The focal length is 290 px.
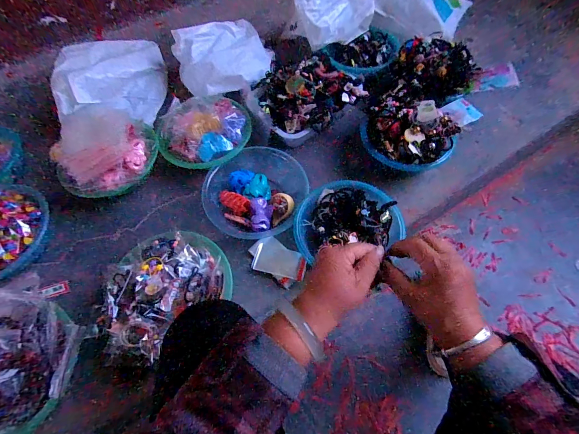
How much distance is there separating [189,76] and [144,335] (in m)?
0.71

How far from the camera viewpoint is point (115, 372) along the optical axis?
1.609 ft

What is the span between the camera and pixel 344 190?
65.4 cm

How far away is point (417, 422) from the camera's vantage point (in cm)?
27.5

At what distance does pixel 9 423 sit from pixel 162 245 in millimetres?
393

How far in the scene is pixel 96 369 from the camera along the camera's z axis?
19.76 inches

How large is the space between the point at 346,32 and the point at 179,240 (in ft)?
2.56

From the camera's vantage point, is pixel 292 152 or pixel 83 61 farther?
pixel 83 61

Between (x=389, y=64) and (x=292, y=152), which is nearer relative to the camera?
(x=292, y=152)

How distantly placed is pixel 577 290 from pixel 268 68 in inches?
43.35

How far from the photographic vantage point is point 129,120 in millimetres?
740

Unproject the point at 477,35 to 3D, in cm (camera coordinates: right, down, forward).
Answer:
(65.2, -62.8, 100.4)

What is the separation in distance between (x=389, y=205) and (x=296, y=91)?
0.37m

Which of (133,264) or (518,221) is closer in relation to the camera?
(133,264)

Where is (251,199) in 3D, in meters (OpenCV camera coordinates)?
(-0.091, -0.041, 0.689)

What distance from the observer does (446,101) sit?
784 mm

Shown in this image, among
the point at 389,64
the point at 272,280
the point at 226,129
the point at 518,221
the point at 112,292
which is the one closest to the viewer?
the point at 112,292

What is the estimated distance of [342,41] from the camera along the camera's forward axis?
881 millimetres

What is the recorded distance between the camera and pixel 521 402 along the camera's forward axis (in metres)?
0.26

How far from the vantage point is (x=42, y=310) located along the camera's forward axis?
0.56m

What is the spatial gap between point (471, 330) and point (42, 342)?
0.69m

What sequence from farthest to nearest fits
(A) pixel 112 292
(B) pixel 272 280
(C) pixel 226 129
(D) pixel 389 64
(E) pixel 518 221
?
1. (E) pixel 518 221
2. (D) pixel 389 64
3. (C) pixel 226 129
4. (B) pixel 272 280
5. (A) pixel 112 292

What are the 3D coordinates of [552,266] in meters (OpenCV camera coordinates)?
(0.760, 0.142, 0.840)
